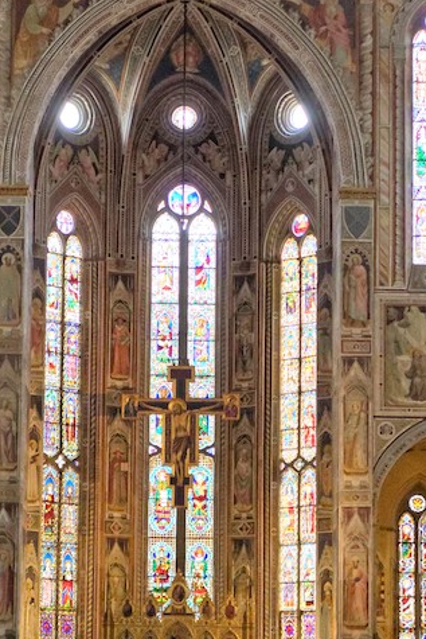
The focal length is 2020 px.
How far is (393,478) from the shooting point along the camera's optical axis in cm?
4344

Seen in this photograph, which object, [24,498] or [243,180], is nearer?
[24,498]

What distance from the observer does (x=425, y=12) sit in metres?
39.7

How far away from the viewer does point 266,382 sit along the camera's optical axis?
44785 mm

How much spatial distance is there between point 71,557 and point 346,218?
1026 cm

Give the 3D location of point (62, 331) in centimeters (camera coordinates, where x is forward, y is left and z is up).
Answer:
(4433, 331, -27)

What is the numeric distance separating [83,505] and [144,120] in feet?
29.4

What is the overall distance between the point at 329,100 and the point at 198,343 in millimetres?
8617

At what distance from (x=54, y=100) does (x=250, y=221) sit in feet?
25.1

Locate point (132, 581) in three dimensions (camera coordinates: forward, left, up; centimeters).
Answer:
(4402, 177, -574)

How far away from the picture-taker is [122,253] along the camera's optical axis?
150 ft

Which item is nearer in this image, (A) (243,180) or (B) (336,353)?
(B) (336,353)

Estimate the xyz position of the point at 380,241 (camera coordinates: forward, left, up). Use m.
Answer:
(38.94, -3.24, 1.50)

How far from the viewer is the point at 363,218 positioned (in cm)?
3891

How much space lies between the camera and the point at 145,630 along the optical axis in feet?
139

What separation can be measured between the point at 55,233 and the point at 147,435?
494 cm

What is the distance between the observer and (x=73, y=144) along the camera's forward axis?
149 feet

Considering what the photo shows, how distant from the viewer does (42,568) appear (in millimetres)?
42972

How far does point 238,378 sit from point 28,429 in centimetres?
733

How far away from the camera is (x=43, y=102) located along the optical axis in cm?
3902
